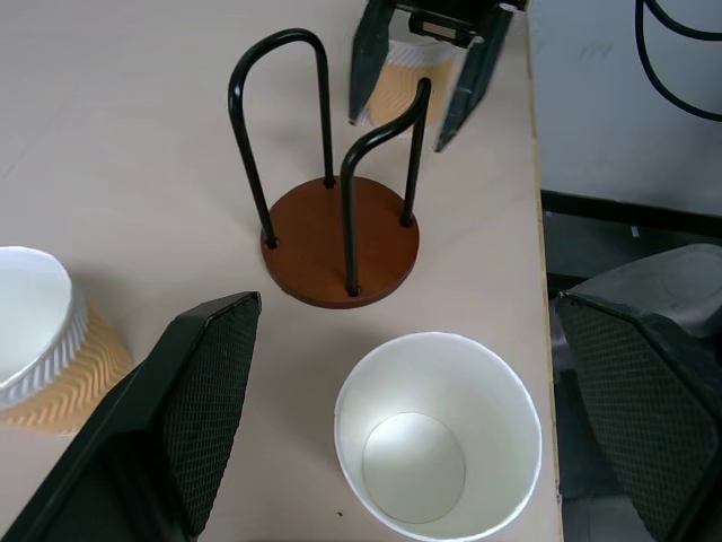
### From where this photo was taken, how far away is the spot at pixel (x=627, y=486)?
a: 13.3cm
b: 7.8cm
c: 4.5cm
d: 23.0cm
b

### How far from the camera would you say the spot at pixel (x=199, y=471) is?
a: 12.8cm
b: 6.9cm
b

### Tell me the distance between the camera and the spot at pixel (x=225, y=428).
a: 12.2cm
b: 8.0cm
b

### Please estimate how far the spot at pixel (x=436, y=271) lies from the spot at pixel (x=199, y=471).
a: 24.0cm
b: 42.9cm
a

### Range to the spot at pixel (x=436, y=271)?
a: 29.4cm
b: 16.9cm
a

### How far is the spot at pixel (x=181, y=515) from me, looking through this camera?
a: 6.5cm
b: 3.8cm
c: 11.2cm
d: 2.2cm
a

